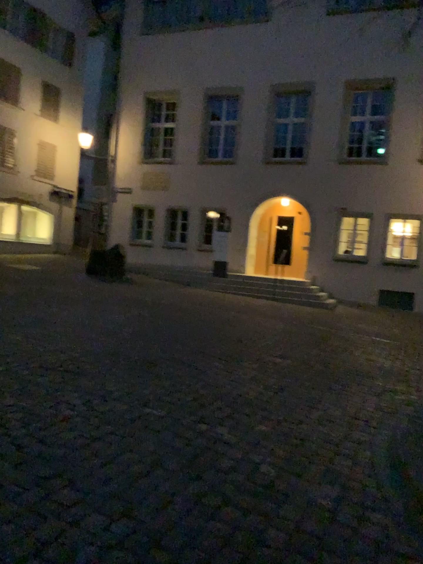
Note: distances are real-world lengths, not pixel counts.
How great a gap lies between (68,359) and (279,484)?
2789 mm

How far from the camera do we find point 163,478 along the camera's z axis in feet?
8.50

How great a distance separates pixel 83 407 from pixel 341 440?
1.93m

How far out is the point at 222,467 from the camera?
282cm

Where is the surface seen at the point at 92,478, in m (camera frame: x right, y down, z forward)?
(-0.63, 1.08, 2.51)

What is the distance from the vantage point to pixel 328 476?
283 centimetres

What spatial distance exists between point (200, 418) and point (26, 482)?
4.86ft

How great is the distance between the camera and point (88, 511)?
2199 mm

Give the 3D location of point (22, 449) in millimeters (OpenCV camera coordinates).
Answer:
(-1108, 1019, 2748)

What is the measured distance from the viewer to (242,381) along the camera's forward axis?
476cm

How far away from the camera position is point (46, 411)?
132 inches

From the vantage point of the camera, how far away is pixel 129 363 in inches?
192

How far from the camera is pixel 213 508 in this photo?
2346 mm

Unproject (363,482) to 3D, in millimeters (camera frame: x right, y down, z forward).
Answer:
(906, 1225, 2775)

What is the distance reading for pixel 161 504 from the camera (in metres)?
2.32
